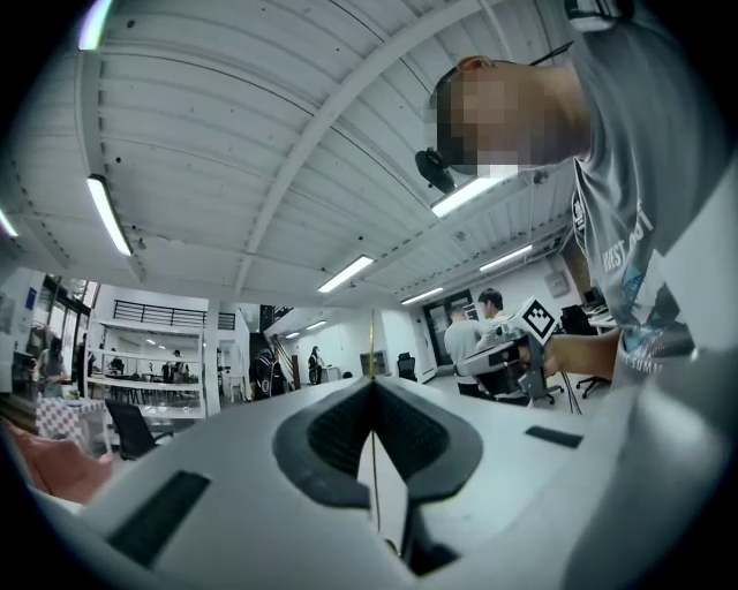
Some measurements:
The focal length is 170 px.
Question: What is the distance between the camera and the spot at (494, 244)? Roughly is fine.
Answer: 308 cm

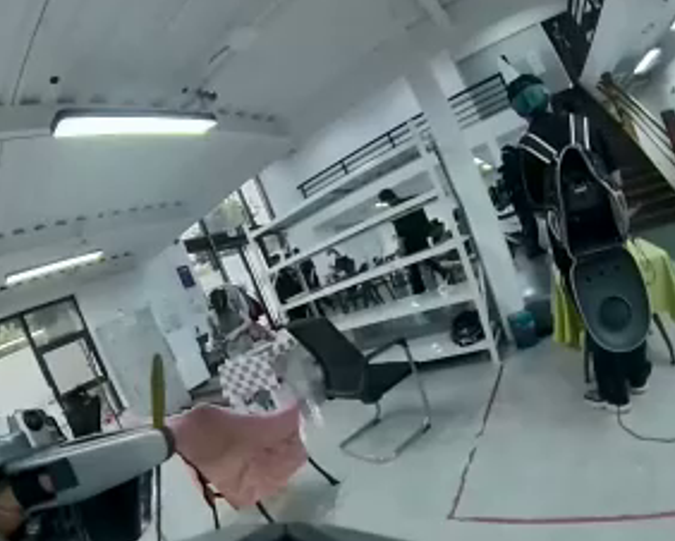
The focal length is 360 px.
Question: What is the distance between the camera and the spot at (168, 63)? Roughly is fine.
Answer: 206 cm

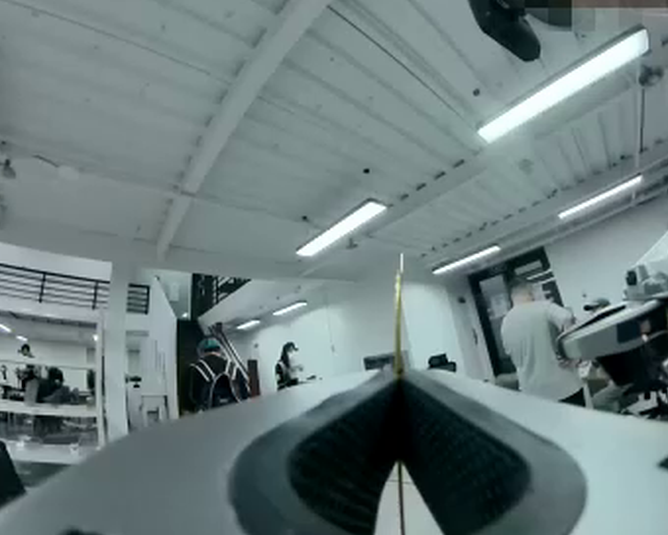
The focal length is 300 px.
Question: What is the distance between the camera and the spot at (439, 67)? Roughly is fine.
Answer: 145 cm

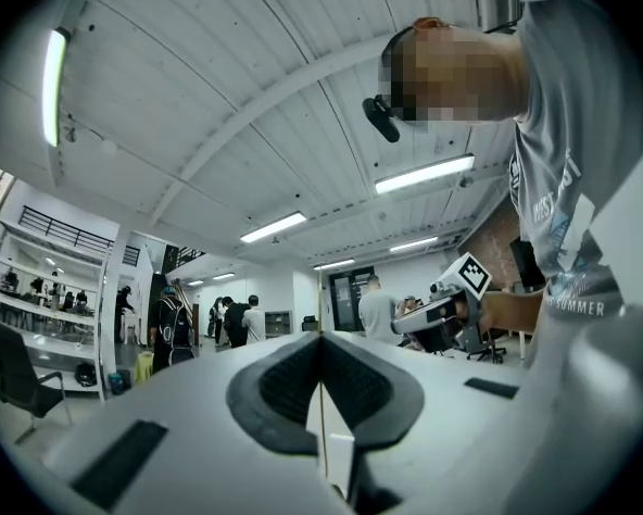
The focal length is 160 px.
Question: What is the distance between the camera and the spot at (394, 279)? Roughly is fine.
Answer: 476 cm

